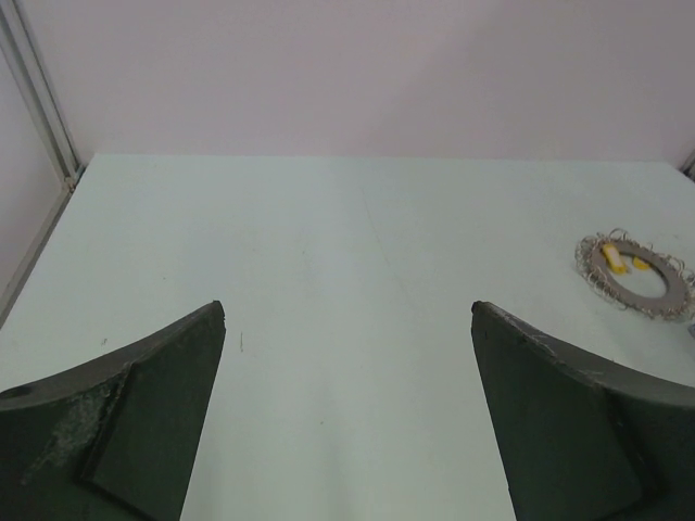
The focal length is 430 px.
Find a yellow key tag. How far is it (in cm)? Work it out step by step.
Pixel: (611, 254)
Opposite edges: (606, 244), (621, 274)
Apparent size = sqrt((621 - 606)**2 + (274 - 244)**2) = 34 px
Actual size ~ 5.0 cm
Distance = focal length * actual size / apparent size = 430 * 5.0 / 34 = 63.2 cm
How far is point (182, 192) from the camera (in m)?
0.631
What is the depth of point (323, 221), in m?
0.620
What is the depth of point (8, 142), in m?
0.528
